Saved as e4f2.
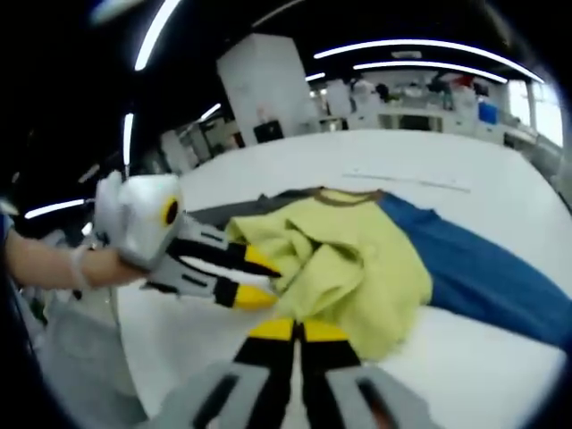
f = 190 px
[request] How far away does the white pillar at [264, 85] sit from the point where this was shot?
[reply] 213.6 cm
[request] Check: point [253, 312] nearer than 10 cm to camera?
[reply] Nope
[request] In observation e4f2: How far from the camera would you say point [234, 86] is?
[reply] 230.3 cm
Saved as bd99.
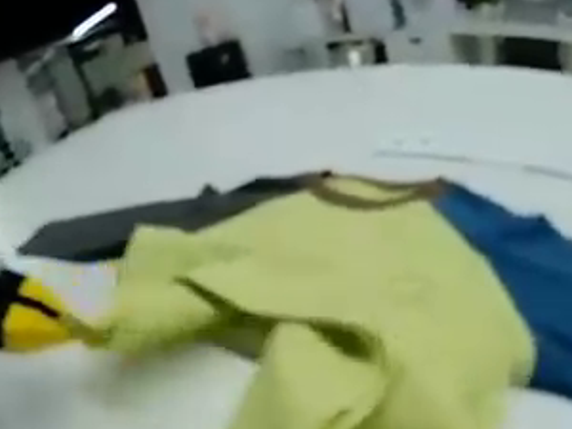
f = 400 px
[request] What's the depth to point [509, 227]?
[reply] 26.9 cm
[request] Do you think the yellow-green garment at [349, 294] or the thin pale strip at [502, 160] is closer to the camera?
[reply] The yellow-green garment
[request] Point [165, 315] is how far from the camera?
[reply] 23.3 cm
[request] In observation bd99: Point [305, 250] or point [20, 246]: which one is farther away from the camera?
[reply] Point [20, 246]
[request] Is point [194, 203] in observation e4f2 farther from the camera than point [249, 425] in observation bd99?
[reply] Yep
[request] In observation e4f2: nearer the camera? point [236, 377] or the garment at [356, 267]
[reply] Point [236, 377]
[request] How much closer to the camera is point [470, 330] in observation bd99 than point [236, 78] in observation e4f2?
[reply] 198.4 cm
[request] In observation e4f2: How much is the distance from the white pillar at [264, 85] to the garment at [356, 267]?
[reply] 299.7 cm
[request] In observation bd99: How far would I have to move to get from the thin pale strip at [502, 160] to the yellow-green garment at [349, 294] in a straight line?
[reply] 26.5 cm
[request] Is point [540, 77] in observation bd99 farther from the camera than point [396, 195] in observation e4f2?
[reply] Yep
